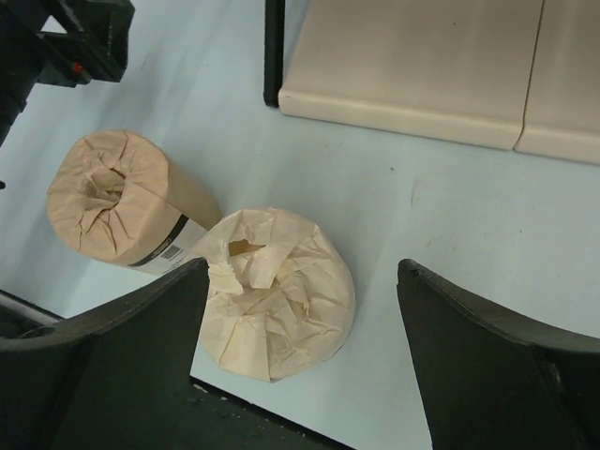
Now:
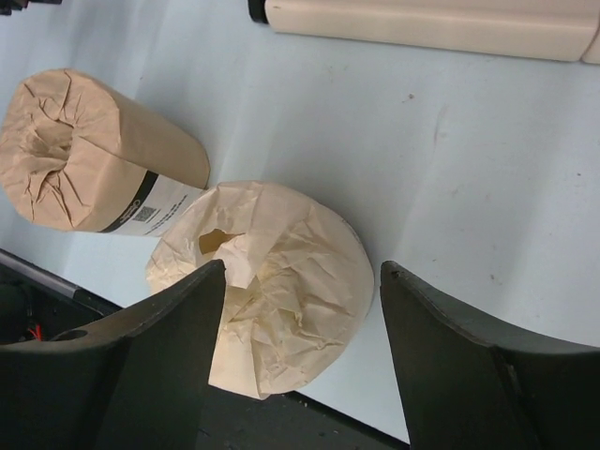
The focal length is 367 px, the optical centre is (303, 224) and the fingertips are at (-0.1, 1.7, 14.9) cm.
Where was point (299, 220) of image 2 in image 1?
[307, 236]
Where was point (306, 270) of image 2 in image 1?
[312, 272]
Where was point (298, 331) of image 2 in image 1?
[306, 318]
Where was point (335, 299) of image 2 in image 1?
[334, 295]
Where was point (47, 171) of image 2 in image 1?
[100, 208]
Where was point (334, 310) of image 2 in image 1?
[334, 303]
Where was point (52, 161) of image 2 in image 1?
[101, 202]
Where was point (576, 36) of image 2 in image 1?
[508, 132]
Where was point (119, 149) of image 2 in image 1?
[165, 193]
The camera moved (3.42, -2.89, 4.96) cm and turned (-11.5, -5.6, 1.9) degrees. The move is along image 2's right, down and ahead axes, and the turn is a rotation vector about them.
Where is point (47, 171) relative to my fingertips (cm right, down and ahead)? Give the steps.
In image 1: (100, 208)
Lens distortion: small
Without the rotation = (100, 208) rotated by (11.5, 5.6, -1.9) degrees = (138, 141)
Parallax in x = 138 - 47 = 91 px
Pixels from centre = 138 - 303 = -165 px
Depth = (focal length × move right - pixels from centre × move ahead) / parallax = (367 × 3.42 - (-165) × 4.96) / 91 = (1255.14 - (-818.4)) / 91 = 2073.54 / 91 = 22.8 cm
Right of the camera ≈ -16.2 cm
Down from the camera ≈ -3.4 cm
Offset = (right, down, depth) - fingertips = (-16.2, -3.4, 22.8) - (-0.1, 1.7, 14.9) = (-16.1, -5.1, 7.9) cm
Between the fingers? no
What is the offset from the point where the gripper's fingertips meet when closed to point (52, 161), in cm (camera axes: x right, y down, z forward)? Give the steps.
In image 1: (101, 202)
Lens distortion: small
Without the rotation = (101, 202) rotated by (11.5, 5.6, -1.9) degrees = (139, 135)
Parallax in x = 139 - 52 = 87 px
Pixels from centre = 139 - 303 = -164 px
Depth = (focal length × move right - pixels from centre × move ahead) / parallax = (367 × 3.42 - (-164) × 4.96) / 87 = (1255.14 - (-813.44)) / 87 = 2068.58 / 87 = 23.8 cm
Right of the camera ≈ -16.5 cm
Down from the camera ≈ -4.1 cm
Offset = (right, down, depth) - fingertips = (-16.5, -4.1, 23.8) - (-0.1, 1.7, 14.9) = (-16.4, -5.8, 8.9) cm
Between the fingers? no
